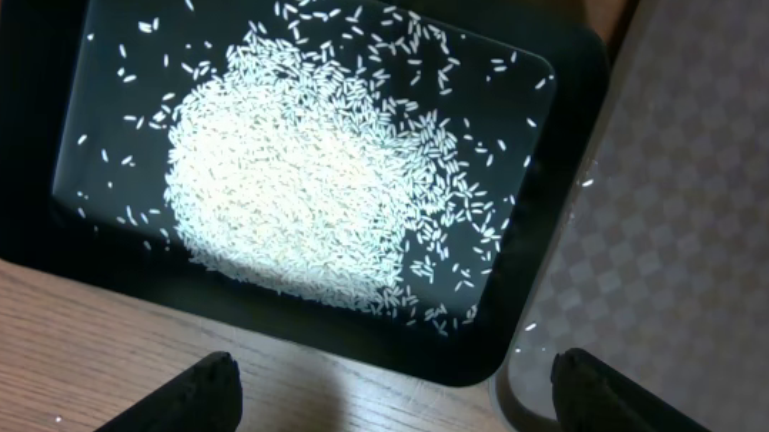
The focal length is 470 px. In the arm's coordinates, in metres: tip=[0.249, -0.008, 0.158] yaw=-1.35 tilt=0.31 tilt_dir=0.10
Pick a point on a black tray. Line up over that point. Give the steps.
Black tray: at (26, 227)
Where the gripper would land: (379, 228)
Error right in the image: about -0.185 m
Error up in the image: about 0.003 m
Image right, in the arm's axes = (cos(yaw), sin(yaw)) = (cos(-1.35), sin(-1.35)) = (0.219, -0.976)
Image up, in the arm's axes = (-sin(yaw), cos(yaw)) = (0.976, 0.219)
Move = error right * image right + error up * image up = -0.185 * (0.219, -0.976) + 0.003 * (0.976, 0.219) = (-0.038, 0.181) m
Target = tip + move = (0.249, -0.008) + (-0.038, 0.181) = (0.211, 0.173) m
Distance to move = sqrt((-0.038)^2 + 0.181^2) = 0.185 m
Lined up already (within 0.02 m)? 0.185 >= 0.02, so no
